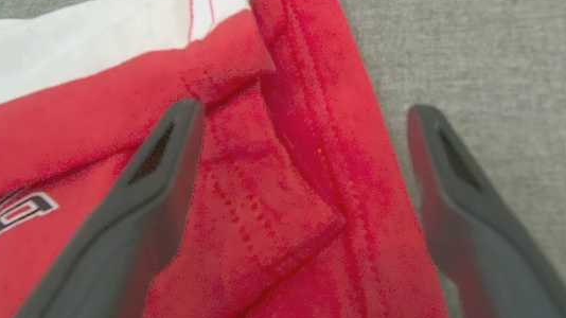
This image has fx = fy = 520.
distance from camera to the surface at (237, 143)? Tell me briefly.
Close to 12.3 cm.

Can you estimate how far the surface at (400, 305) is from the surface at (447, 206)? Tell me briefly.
Looks like 3.4 cm.

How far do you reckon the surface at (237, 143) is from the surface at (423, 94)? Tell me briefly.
About 4.7 cm, straight-line.

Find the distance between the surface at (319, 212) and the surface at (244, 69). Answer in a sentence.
They're about 3.7 cm apart.

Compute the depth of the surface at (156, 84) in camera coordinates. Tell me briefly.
Estimated at 12.3 cm.

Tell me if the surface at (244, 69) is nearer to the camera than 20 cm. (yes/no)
Yes.

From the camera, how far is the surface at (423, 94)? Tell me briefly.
Looks like 12.5 cm.

